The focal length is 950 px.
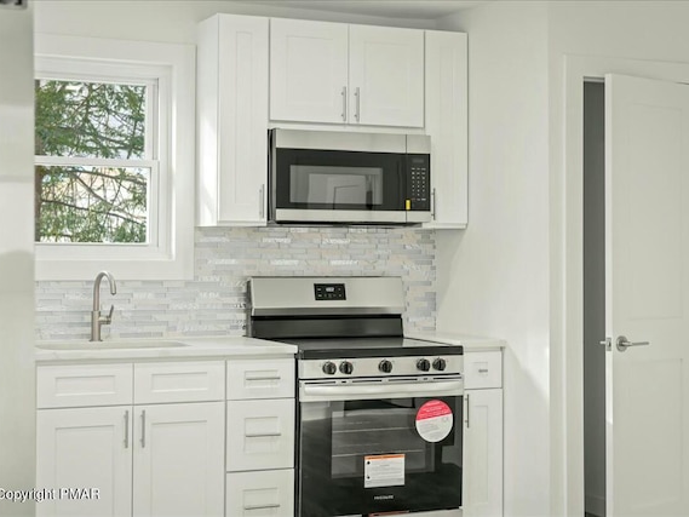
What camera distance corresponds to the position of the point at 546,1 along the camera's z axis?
157 inches

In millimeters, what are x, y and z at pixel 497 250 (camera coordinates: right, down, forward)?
(687, -38, 4294)

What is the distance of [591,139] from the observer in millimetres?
4695

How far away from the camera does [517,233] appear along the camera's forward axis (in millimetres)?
4142

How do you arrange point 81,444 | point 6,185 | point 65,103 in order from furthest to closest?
point 65,103 > point 81,444 > point 6,185

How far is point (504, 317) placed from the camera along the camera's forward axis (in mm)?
4232

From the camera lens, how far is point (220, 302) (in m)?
4.40

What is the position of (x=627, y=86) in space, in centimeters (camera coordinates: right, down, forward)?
(117, -71, 396)

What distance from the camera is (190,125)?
431 centimetres

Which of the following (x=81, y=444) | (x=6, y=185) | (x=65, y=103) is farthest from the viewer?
(x=65, y=103)

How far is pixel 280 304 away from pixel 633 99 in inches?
70.4

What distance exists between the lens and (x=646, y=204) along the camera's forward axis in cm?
406

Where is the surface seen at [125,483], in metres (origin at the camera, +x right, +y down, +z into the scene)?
(-0.84, 0.86, 3.64)

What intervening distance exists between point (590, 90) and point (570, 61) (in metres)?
0.65

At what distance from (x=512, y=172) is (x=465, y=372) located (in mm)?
897

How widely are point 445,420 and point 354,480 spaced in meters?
0.47

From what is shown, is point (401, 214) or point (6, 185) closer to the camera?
point (6, 185)

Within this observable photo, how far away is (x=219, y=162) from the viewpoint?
4.06 metres

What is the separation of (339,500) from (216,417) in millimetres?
611

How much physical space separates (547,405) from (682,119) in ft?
4.56

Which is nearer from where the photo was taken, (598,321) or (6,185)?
(6,185)

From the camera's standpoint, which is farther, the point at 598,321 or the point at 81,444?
the point at 598,321

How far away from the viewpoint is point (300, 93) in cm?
419
